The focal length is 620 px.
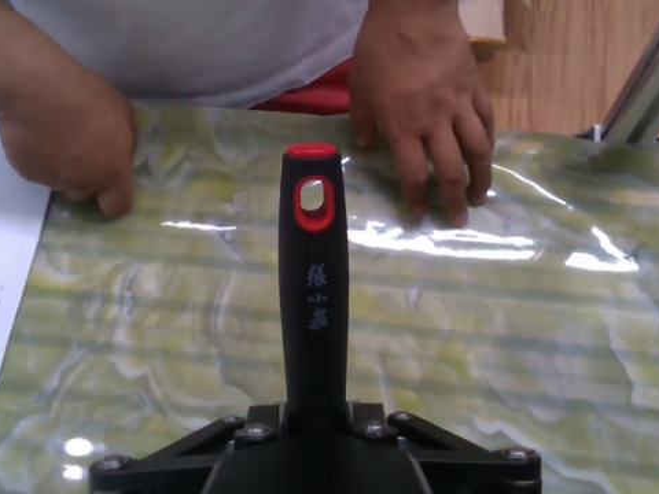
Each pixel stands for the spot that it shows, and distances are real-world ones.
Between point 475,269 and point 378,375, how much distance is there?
4.51 inches

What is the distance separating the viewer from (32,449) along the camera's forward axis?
0.480m

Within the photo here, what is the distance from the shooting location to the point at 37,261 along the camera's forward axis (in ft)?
1.764

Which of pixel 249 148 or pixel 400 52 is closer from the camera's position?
pixel 400 52

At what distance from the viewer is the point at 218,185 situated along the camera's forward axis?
0.545 m

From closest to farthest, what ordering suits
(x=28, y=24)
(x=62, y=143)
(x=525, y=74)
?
1. (x=28, y=24)
2. (x=62, y=143)
3. (x=525, y=74)

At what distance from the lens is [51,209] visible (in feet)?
1.818

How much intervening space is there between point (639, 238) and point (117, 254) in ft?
1.397

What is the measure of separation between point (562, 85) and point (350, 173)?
4.039ft

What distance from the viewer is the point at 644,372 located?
45.5cm

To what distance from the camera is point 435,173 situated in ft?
1.559

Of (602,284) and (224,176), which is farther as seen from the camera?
(224,176)

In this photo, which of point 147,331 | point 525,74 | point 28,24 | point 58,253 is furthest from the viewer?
point 525,74

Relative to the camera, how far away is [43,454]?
47.8 centimetres

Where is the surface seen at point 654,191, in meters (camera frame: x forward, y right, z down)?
(0.489, 0.254, -0.044)

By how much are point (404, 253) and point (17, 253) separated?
1.097 feet

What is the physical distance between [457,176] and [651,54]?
0.147m

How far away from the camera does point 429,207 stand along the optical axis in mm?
515

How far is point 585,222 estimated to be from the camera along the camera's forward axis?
497 mm

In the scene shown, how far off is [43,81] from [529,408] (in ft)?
1.384

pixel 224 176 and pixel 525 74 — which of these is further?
pixel 525 74

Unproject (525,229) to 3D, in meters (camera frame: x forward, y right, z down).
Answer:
(0.501, 0.158, -0.014)

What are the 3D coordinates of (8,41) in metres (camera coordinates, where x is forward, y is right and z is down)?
(0.430, -0.222, -0.142)
